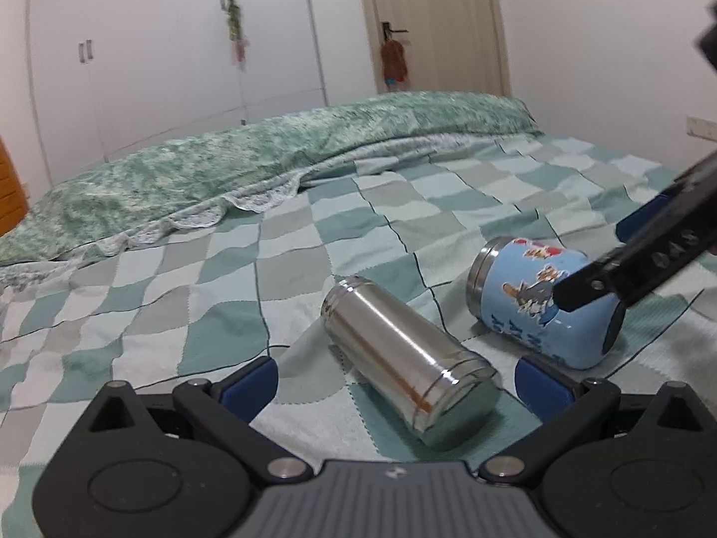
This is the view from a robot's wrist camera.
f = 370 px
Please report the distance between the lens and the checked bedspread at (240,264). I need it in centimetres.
49.3 centimetres.
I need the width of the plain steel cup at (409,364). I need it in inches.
2.3 inches.
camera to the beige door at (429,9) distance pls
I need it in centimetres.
178.6 centimetres.
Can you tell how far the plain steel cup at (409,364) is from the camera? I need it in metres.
0.211 metres.
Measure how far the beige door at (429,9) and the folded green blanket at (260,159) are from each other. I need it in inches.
65.2 inches.
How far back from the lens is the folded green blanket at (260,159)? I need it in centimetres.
80.6 centimetres.
